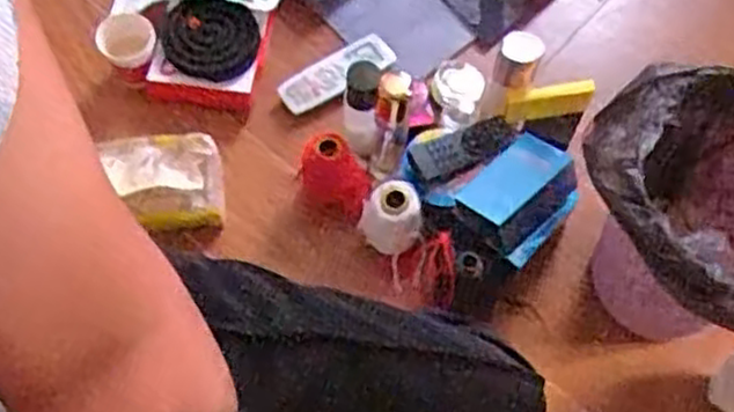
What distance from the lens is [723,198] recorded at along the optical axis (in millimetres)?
965

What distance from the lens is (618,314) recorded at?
104.8 centimetres

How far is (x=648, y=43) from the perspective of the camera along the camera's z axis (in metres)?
1.243

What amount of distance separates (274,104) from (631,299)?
20.35 inches

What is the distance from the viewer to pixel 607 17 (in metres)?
1.255

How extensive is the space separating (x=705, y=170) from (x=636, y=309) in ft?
0.629

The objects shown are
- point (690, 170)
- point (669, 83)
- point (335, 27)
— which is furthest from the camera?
point (335, 27)

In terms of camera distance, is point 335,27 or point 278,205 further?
point 335,27

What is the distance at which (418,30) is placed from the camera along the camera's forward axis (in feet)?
4.056

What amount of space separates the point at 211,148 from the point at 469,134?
0.317 meters

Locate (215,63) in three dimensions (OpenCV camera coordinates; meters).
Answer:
(-0.198, -0.188, 1.138)

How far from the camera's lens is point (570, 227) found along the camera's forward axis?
105.2 centimetres

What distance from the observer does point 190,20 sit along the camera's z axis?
45.34 inches

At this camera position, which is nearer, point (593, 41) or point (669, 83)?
point (669, 83)

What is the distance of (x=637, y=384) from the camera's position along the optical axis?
3.407ft

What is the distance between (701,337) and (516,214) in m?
0.272

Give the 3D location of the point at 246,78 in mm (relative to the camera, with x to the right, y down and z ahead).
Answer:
(-158, -167, 1132)

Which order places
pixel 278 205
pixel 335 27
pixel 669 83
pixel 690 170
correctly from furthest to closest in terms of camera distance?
pixel 335 27 → pixel 278 205 → pixel 690 170 → pixel 669 83

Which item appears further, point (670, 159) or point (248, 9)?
point (248, 9)

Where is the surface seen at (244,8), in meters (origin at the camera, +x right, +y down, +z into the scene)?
(-0.162, -0.262, 1.151)

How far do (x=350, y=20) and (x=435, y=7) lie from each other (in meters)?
0.127

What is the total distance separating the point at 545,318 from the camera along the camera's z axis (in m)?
1.076

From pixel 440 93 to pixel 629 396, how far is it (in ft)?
1.472
